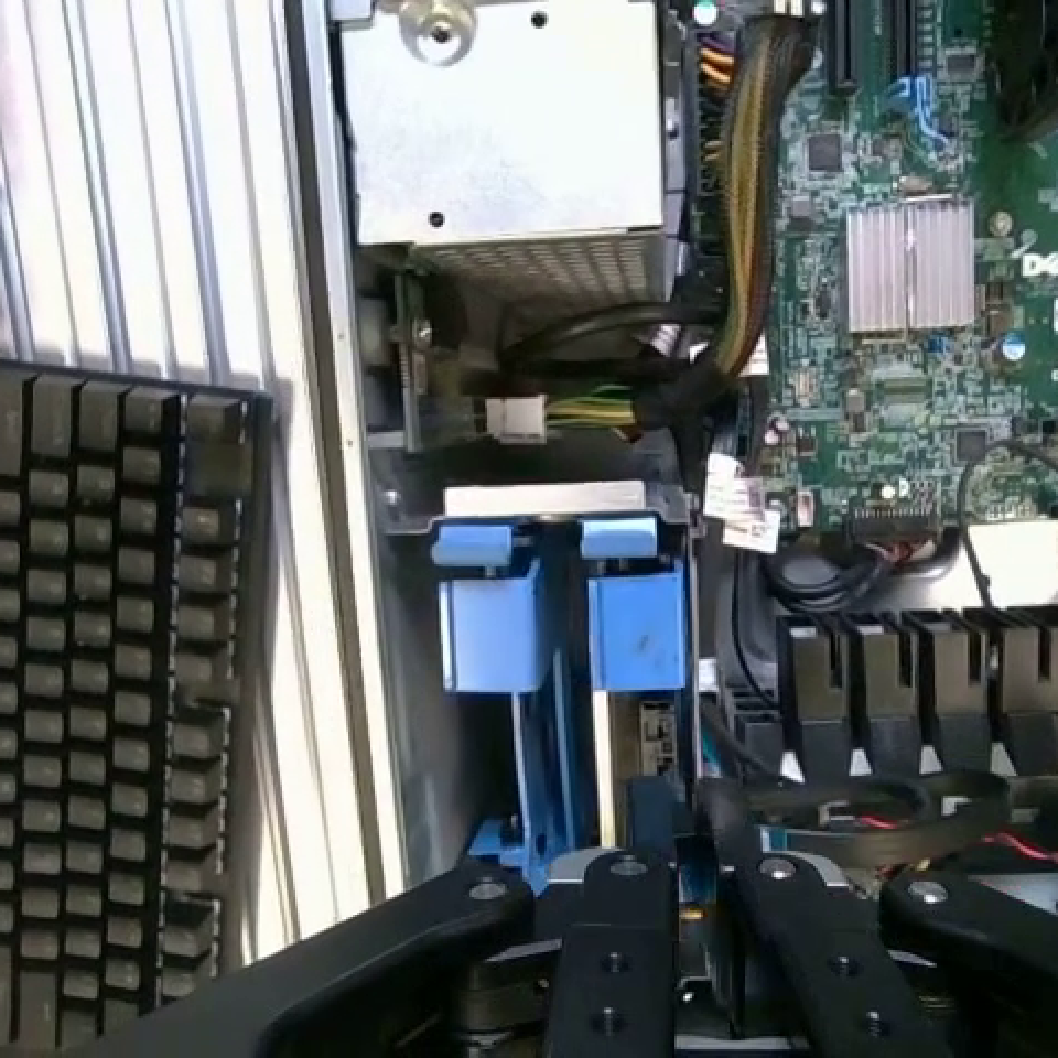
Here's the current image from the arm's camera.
**Which side edge of the image is the ribbed silver heatsink not close to, right or left?**
left

**If this photo were rotated 180 degrees, which side would the ribbed silver heatsink be on, left or right?**
left

